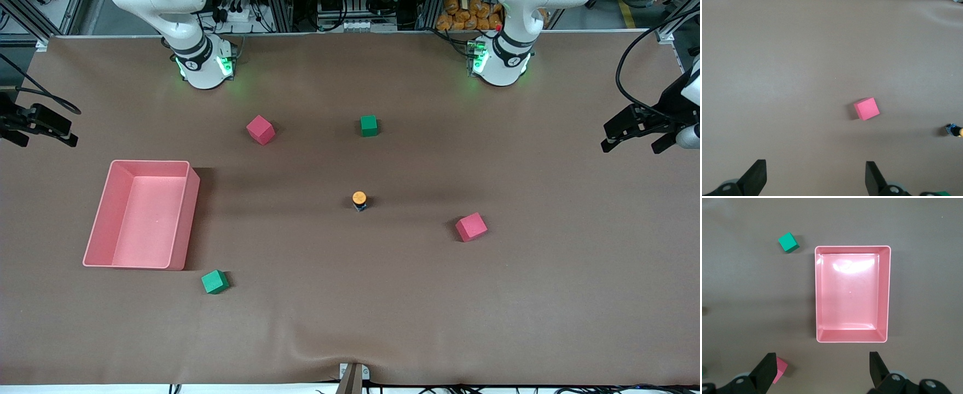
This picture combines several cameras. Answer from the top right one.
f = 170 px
Q: I'm the arm. In my wrist camera, how far is the pink cube at <866, 108> above or below where I'm pointing? Answer in a sentence.
A: The pink cube at <866, 108> is 21 mm up.
Q: In image terms, is the pink cube at <866, 108> left of the end effector? Return a boolean.
A: False
Q: Would a 160 mm advance of the TCP along its approach vector fall short of the pink cube at <866, 108>? Return a boolean.
A: True
